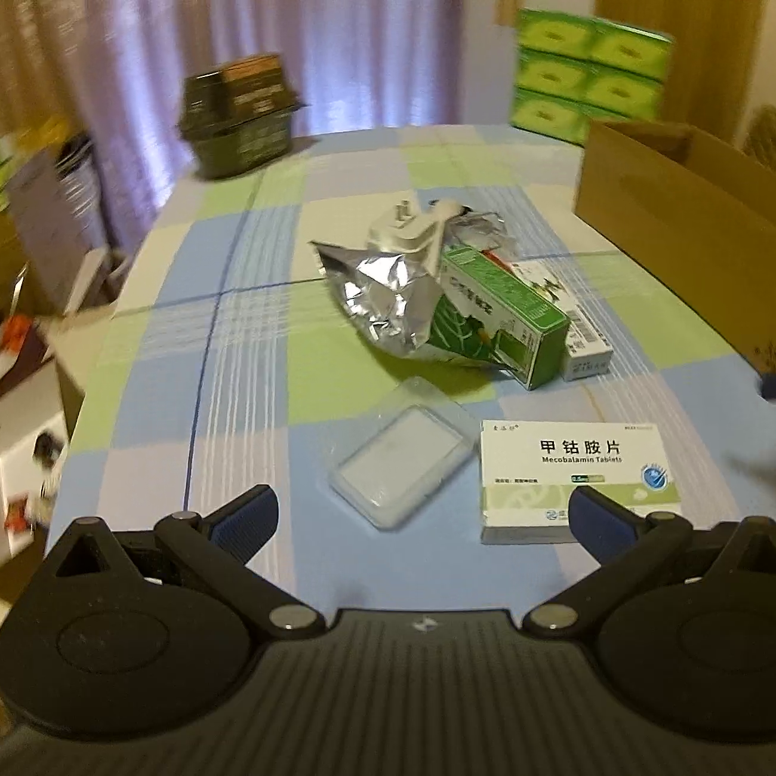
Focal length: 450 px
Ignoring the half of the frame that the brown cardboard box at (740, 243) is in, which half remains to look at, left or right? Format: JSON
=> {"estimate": "left"}
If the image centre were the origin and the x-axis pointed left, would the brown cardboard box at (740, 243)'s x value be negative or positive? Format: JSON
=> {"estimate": "negative"}
